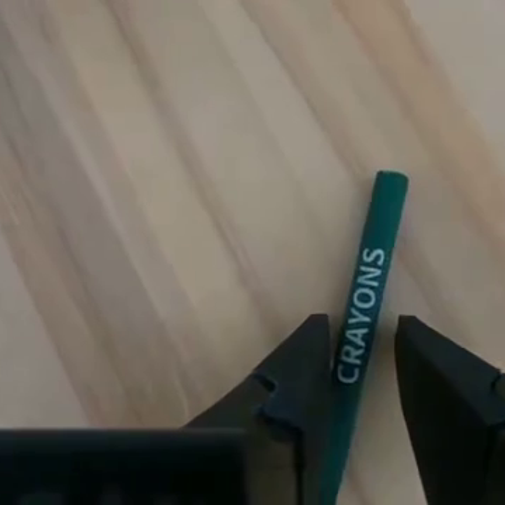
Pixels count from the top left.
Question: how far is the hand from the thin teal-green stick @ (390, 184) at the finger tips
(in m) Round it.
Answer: 0.04 m.

